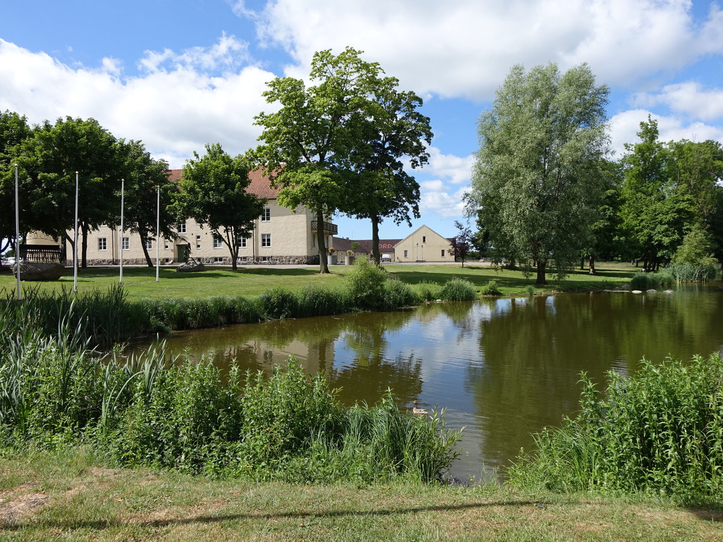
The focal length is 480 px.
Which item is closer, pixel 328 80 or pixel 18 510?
pixel 18 510

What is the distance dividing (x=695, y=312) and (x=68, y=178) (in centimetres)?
3555

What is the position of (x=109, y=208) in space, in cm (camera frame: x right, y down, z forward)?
(-1665, -416, 3200)

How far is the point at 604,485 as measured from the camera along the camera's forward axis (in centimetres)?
521

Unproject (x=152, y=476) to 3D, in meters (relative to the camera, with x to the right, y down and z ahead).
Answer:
(-2.20, 2.17, 5.12)

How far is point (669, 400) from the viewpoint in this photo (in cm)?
525

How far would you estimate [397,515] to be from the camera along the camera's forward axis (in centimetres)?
417

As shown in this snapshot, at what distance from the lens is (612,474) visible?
5.28m

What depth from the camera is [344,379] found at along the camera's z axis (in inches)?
449

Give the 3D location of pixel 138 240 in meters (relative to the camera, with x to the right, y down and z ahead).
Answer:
(-25.42, -3.46, 55.19)

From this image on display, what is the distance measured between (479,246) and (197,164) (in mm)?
40266

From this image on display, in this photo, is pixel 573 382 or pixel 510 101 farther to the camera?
pixel 510 101

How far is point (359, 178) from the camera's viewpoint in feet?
114

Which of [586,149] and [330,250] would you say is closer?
[586,149]

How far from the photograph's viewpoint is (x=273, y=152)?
3428 cm

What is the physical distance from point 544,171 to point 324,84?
16.7 meters

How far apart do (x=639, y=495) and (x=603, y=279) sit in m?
44.4

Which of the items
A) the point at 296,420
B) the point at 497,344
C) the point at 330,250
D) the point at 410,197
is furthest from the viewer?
the point at 330,250

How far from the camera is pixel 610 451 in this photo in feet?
17.8

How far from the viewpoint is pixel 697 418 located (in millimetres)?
5156

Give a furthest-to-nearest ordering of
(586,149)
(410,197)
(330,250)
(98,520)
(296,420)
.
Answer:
(330,250) → (410,197) → (586,149) → (296,420) → (98,520)

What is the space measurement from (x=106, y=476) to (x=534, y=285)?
36.2m

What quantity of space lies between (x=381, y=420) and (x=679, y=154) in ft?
220
